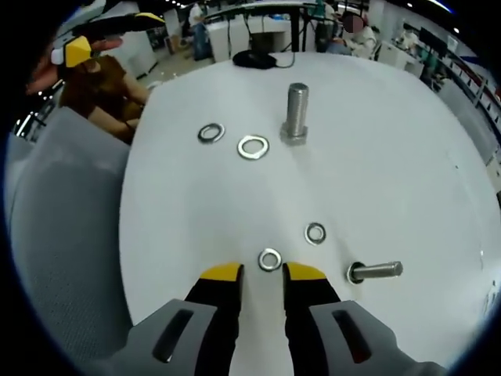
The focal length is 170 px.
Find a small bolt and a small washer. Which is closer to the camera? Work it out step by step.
Small bolt: at (376, 271), depth: about 7.7 cm
Small washer: at (271, 259), depth: about 12.6 cm
Compare the depths: 7.7 < 12.6
Closer to the camera: small bolt
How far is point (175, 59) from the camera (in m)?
2.943
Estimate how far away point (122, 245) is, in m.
0.138
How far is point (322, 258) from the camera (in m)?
0.122
